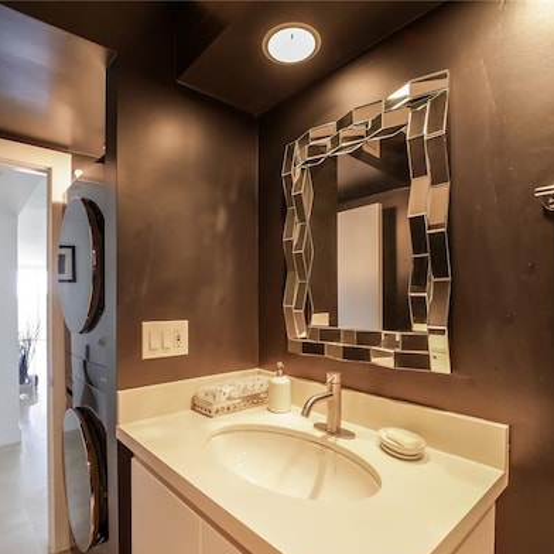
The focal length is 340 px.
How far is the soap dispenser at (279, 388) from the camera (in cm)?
122.7
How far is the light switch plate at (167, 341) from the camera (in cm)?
123.7
